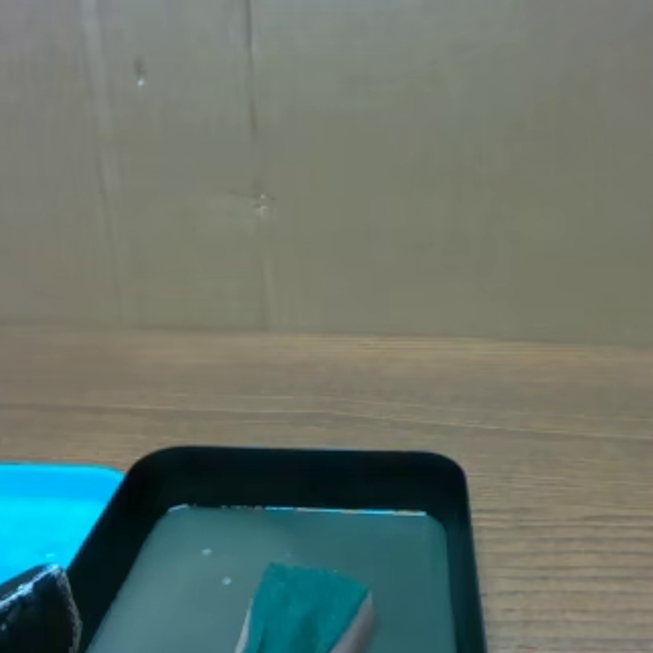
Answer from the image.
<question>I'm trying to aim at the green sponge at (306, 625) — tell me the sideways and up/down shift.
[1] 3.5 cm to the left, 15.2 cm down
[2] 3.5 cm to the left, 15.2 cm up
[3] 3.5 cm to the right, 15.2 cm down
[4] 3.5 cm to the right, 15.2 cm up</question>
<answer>1</answer>
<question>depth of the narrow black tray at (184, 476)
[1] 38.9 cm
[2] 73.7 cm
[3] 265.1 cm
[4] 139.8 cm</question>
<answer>1</answer>
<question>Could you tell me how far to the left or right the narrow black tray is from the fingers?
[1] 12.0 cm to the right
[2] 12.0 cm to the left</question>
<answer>2</answer>
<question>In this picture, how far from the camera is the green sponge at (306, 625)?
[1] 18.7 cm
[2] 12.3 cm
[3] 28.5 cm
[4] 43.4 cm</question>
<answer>3</answer>
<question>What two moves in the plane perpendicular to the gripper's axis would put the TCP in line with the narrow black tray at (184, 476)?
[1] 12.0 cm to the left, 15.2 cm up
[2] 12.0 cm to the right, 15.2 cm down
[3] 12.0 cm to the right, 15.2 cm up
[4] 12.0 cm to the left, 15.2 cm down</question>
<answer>4</answer>
